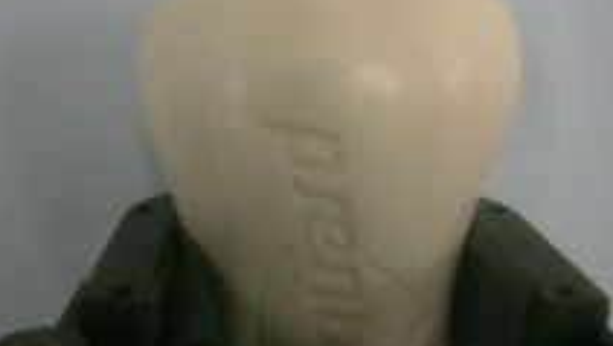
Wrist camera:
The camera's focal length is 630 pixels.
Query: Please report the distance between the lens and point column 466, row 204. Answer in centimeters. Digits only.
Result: 8.7
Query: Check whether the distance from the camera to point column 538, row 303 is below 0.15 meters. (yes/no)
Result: yes
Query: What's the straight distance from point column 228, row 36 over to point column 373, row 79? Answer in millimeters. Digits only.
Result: 18
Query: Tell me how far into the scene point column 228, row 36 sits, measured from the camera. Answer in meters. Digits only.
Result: 0.077
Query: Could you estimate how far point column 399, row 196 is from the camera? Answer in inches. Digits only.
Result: 3.1
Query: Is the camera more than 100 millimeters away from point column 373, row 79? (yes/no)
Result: no
